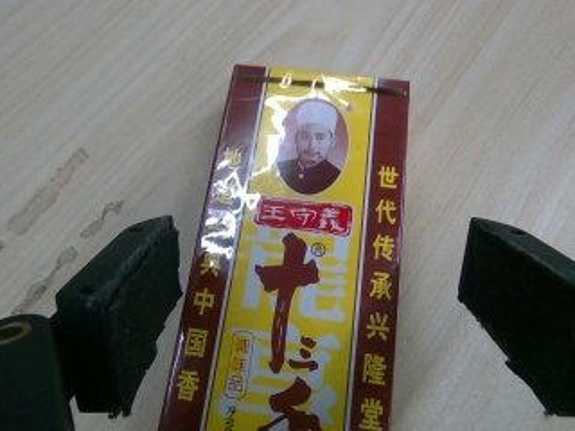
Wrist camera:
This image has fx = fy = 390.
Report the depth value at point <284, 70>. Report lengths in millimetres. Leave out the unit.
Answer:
128
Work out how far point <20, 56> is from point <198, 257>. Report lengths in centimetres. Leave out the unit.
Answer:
13.2
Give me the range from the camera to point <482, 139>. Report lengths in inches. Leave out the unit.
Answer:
5.8
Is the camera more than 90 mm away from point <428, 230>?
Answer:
Yes
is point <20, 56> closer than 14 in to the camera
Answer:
Yes
